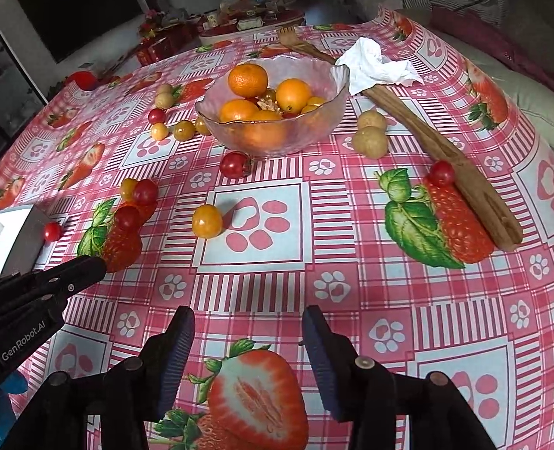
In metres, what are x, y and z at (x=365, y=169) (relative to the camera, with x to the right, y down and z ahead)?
(0.065, -0.041, 0.184)

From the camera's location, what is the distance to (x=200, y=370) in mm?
122

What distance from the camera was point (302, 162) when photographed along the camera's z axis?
19.8cm

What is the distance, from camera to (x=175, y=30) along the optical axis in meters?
2.489

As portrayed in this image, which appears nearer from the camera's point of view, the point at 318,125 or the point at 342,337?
the point at 342,337

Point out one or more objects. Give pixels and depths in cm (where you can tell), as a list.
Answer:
- yellow tomato [206, 221]: 16.1 cm
- glass bowl [329, 122]
- long wooden fork [448, 154]: 17.0 cm
- crumpled tissue [375, 66]: 22.6 cm

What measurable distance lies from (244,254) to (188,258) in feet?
0.127

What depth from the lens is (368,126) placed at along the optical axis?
0.592ft

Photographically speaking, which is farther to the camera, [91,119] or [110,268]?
[91,119]

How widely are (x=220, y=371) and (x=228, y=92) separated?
0.737 ft

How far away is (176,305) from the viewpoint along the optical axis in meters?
0.146

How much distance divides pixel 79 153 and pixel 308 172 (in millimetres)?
347

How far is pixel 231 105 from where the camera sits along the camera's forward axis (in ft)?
0.661

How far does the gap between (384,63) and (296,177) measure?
0.168 m

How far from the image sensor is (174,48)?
253.8 cm

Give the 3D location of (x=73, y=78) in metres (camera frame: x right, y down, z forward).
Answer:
(-1.532, -1.214, 1.381)

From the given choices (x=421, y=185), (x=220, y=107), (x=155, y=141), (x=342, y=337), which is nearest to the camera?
(x=342, y=337)

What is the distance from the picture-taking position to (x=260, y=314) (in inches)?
5.34
